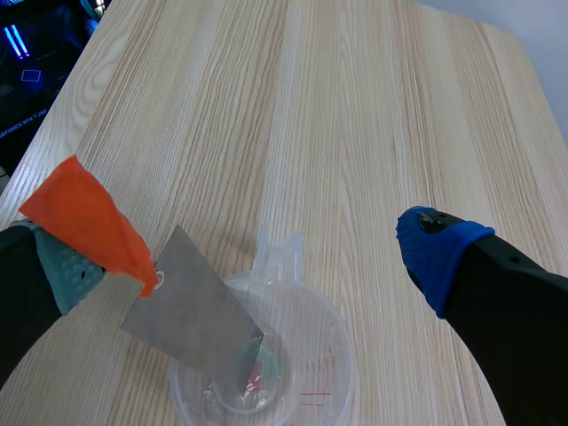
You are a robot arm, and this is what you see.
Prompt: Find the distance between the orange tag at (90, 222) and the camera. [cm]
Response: That's 9.3 centimetres.

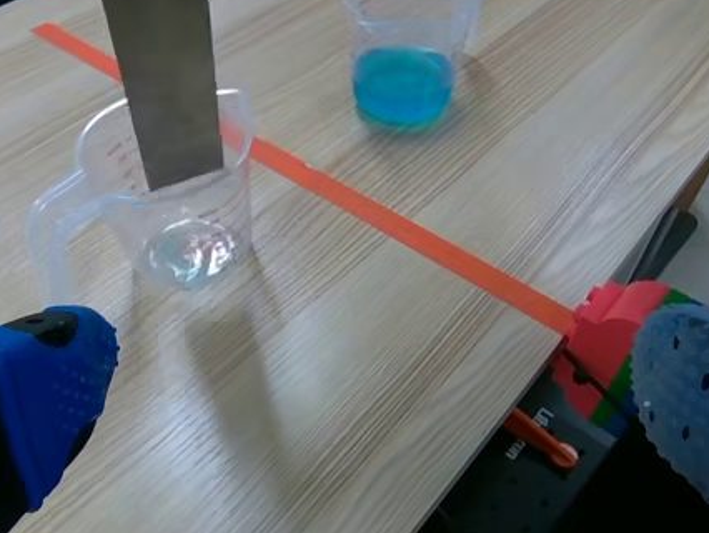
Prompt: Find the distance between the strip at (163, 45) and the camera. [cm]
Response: That's 26.3 centimetres.

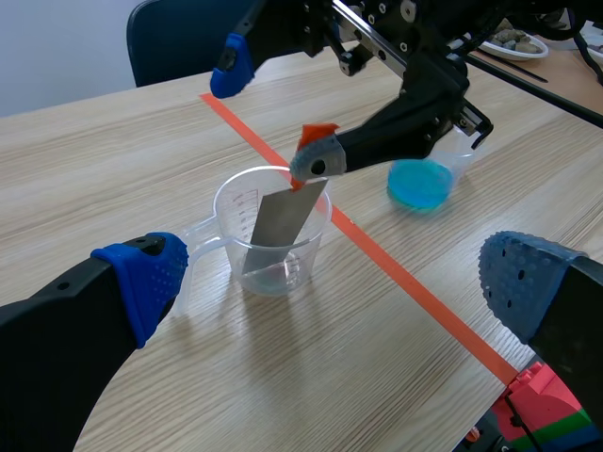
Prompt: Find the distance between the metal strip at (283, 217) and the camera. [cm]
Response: That's 26.7 centimetres.

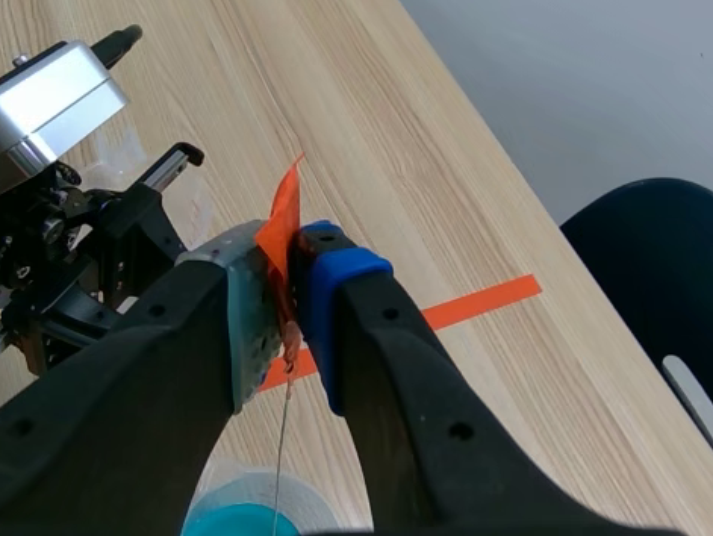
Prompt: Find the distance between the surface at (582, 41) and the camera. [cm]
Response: That's 91.9 centimetres.

